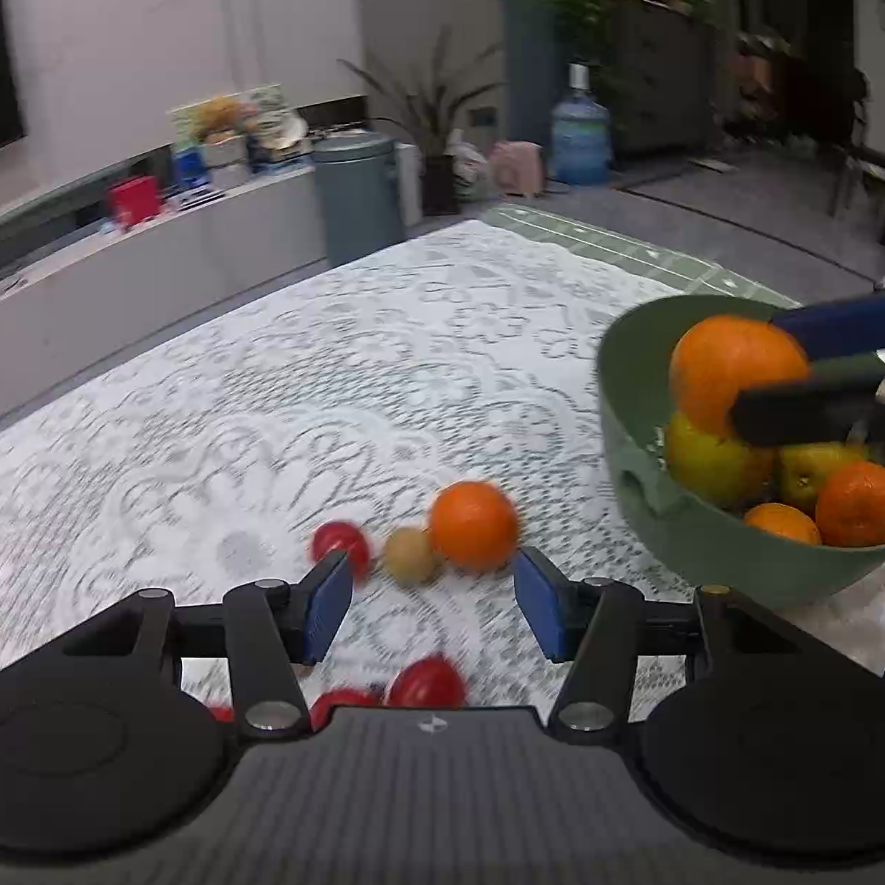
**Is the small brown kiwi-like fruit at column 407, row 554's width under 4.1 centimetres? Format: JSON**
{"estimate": true}

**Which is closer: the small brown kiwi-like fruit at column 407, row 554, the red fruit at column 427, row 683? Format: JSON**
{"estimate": "red fruit"}

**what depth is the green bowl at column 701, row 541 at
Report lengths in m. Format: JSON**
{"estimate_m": 0.185}

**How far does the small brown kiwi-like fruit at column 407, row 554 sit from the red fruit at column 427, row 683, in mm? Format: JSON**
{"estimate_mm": 69}

